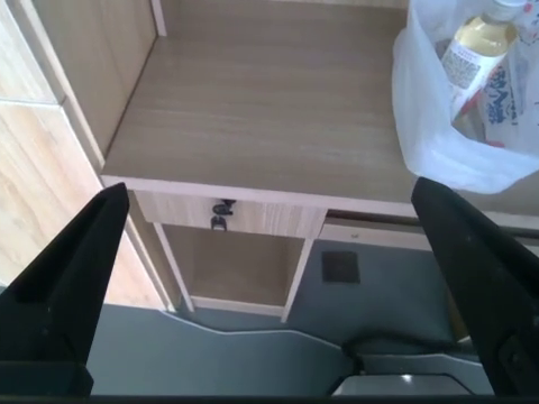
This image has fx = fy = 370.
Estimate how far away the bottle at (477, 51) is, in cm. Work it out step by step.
Real size ≈ 6.1 cm
Opposite edges: (455, 36), (496, 64)
Size in the image = √((496 − 455)² + (64 − 36)²) = 50 px
Distance = focal length × real size / size in the image = 370 × 6.1 / 50 = 45.1 cm
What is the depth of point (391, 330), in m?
1.065
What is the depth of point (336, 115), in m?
0.558
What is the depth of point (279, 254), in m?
1.077
